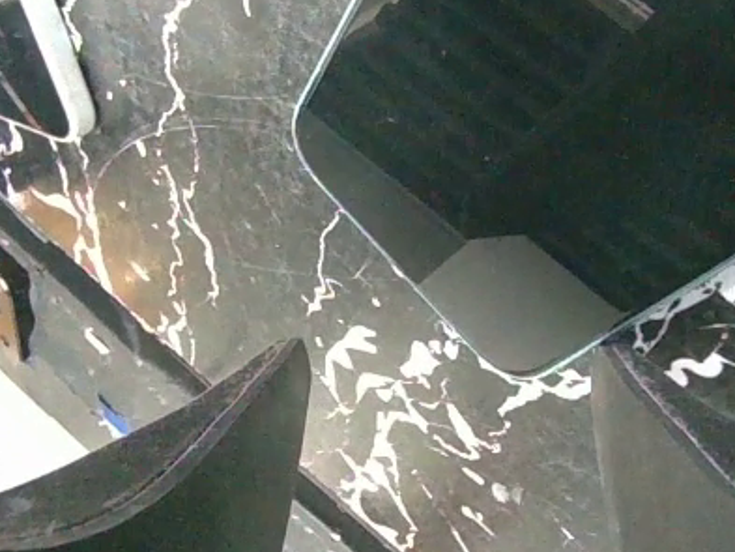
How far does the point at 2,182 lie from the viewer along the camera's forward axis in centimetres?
29.3

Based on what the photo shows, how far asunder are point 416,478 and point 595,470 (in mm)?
64

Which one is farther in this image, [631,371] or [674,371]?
[674,371]

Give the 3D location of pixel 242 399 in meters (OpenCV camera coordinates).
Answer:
(-0.017, 0.017, 0.112)

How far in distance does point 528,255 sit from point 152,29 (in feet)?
0.334

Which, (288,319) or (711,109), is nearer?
(711,109)

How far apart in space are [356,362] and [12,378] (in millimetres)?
279

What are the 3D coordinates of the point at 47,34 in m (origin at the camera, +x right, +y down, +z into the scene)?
(-0.078, -0.060, 0.207)

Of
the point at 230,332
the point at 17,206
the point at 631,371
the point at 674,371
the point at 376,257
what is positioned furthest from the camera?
the point at 17,206

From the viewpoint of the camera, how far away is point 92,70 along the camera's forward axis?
0.703 ft

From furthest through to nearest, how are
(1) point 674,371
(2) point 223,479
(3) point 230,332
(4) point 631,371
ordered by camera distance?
(3) point 230,332 > (1) point 674,371 > (4) point 631,371 > (2) point 223,479

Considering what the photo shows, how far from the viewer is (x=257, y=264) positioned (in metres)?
0.215

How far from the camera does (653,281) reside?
0.432 ft

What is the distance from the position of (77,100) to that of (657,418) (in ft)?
0.572

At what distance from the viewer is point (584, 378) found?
15.9 centimetres

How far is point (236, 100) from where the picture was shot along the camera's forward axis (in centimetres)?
18.2

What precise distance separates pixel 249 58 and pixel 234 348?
10.5 centimetres

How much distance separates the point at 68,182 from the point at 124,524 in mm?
208

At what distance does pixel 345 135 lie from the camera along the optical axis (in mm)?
164

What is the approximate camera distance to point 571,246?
0.460 ft

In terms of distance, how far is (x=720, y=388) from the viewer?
5.42 inches

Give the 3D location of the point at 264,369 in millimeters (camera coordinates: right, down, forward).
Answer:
(-15, 14, 126)

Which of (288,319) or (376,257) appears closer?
(376,257)
